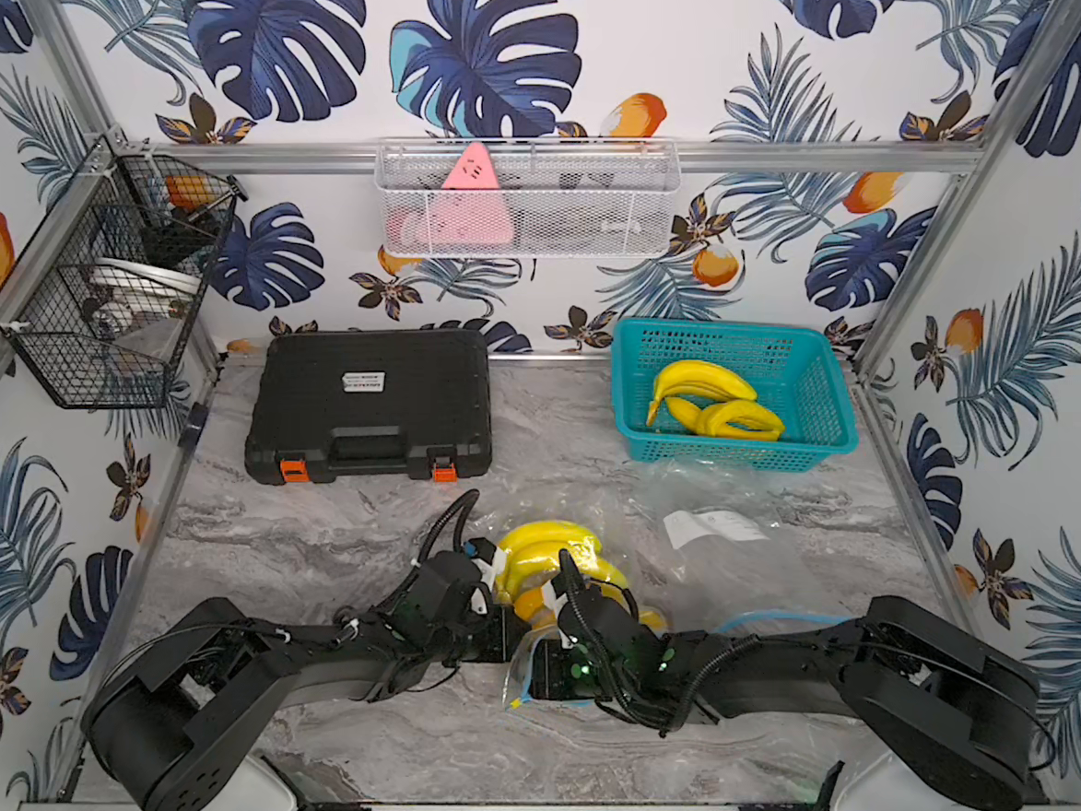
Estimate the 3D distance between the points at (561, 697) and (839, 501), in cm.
56.5
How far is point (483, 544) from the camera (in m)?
0.850
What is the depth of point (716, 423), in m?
1.044
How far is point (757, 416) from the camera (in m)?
1.072
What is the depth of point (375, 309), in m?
1.205
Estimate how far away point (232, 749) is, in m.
0.463
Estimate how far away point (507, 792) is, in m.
0.802
